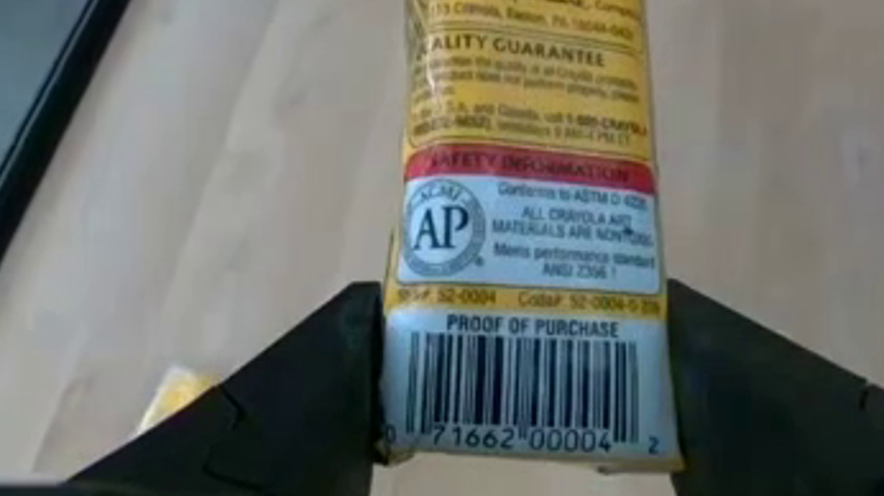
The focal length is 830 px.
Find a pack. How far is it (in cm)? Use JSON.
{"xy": [530, 80], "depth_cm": 8.9}
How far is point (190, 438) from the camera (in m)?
0.065
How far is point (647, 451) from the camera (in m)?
0.080
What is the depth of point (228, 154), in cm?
38.0
